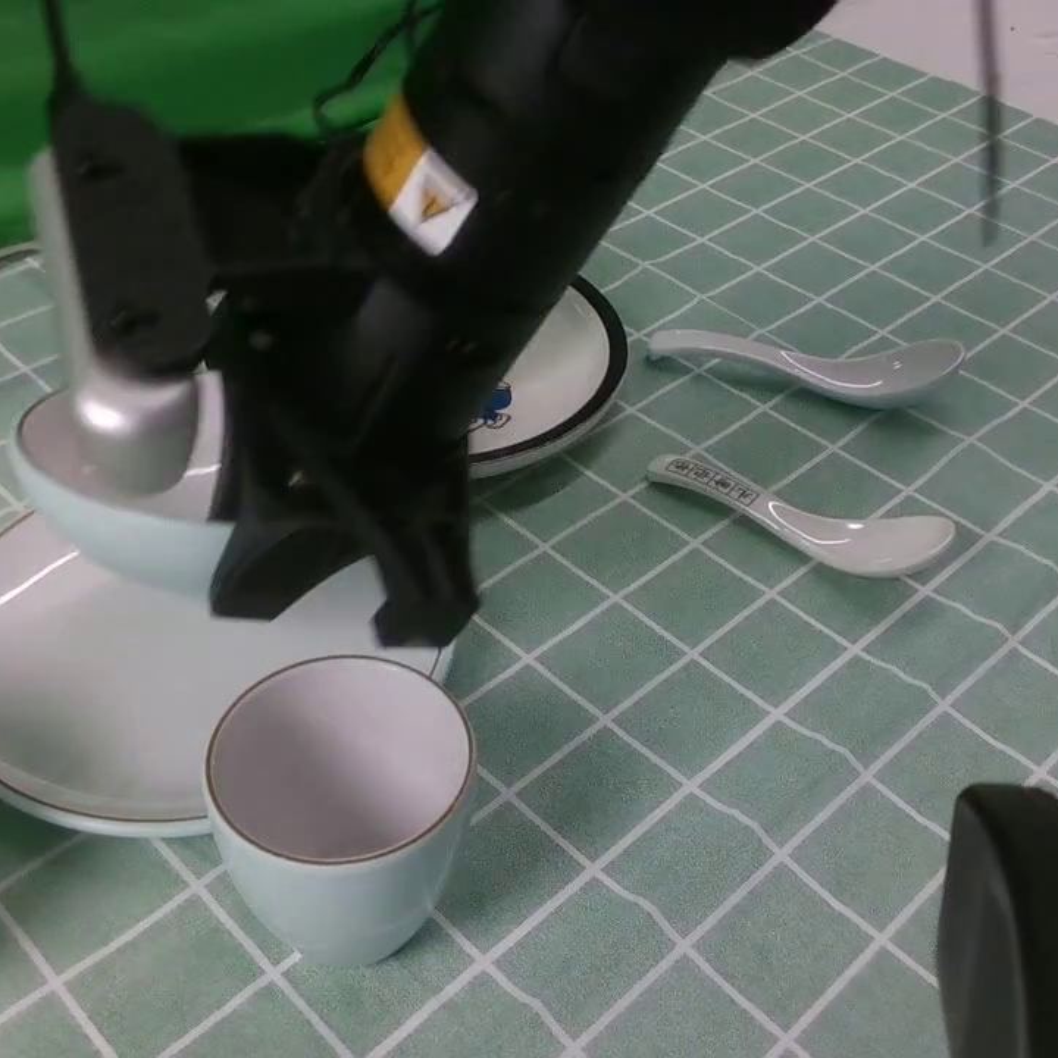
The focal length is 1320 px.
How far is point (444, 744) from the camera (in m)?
0.378
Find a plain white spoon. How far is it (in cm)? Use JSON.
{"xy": [819, 369], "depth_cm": 62.0}
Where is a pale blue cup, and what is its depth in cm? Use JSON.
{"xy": [334, 764], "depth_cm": 40.2}
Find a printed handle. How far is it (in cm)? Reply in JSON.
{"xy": [805, 523], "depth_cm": 54.2}
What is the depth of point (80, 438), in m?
0.268
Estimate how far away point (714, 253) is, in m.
0.712
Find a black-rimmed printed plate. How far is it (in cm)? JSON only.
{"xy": [553, 382], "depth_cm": 60.2}
